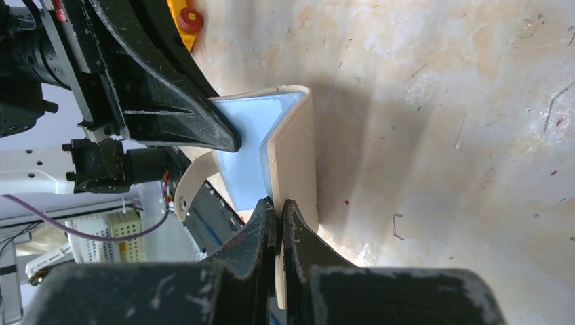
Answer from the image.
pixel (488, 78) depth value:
12 cm.
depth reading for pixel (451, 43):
13 cm.
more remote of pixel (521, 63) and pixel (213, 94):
Pixel (213, 94).
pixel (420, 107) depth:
15 cm.
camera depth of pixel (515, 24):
11 cm.
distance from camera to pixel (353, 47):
17 cm.
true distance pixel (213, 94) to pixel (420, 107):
13 cm.
